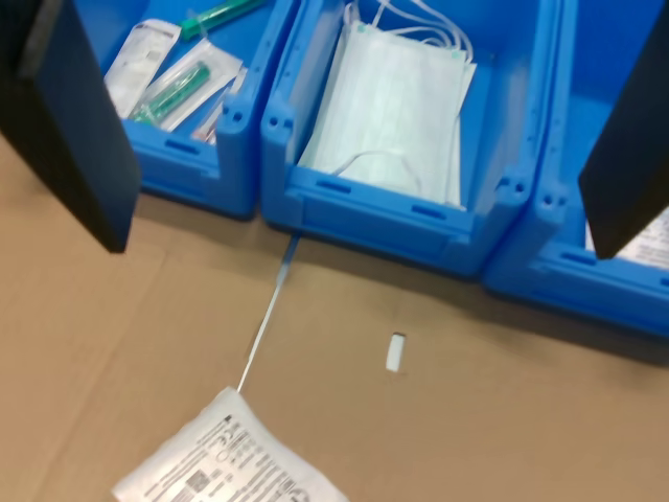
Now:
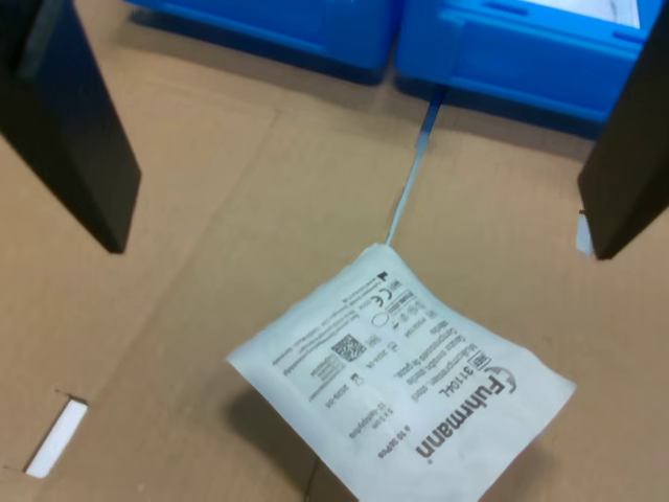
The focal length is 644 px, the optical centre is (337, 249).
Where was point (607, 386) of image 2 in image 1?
[391, 480]
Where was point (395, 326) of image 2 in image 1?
[232, 461]
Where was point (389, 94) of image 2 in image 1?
[259, 229]
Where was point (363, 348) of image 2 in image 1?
[208, 481]
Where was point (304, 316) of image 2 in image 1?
[169, 456]
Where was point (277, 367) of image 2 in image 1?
[147, 498]
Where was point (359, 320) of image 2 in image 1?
[207, 457]
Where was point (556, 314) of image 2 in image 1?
[364, 423]
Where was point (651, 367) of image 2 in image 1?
[425, 463]
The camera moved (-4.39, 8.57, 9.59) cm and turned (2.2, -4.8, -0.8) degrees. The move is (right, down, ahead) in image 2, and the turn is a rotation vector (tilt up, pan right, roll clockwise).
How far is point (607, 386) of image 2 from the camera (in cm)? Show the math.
Same point in image 1: (391, 480)
Lens distortion: small
Corrected for the turn = (391, 480) rotated by (-2.2, 4.8, 0.8) degrees = (444, 512)
Disparity in x = 444 - 607 = -163 px
Pixels from centre = 444 - 337 = 107 px
Depth = (focal length · move right - pixels from centre · move ahead) / disparity = (644 · (-4.39) - 107 · 9.59) / (-163) = (-2827.16 - 1026.13) / (-163) = -3853.29 / (-163) = 23.6 cm
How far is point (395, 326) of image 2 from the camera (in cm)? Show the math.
Same point in image 1: (232, 461)
Lens distortion: small
Corrected for the turn = (232, 461) rotated by (-2.2, 4.8, 0.8) degrees = (283, 485)
Disparity in y = 485 - 326 = 159 px
Pixels from centre = 485 - 249 = 236 px
Depth = (focal length · move down - pixels from centre · move ahead) / disparity = (644 · 8.57 - 236 · 9.59) / 159 = (5519.08 - 2263.24) / 159 = 3255.84 / 159 = 20.5 cm
